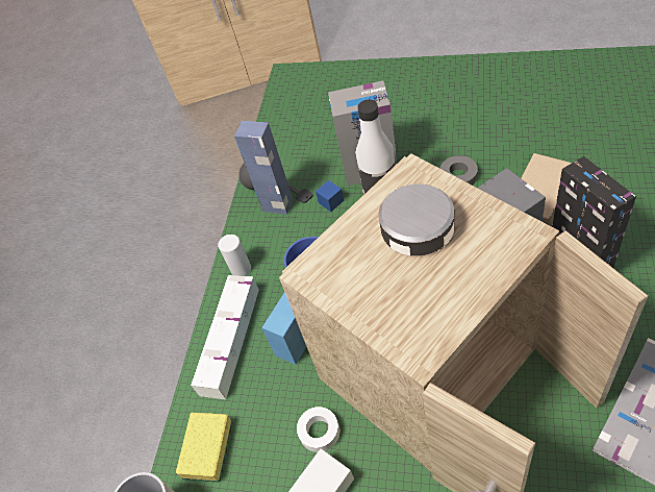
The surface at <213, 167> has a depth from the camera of 2160 mm.
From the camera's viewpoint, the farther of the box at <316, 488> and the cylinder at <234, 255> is the cylinder.
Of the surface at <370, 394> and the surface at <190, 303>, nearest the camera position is the surface at <370, 394>.
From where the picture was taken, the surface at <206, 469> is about 876 mm away.
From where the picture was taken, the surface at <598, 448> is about 828 mm away.
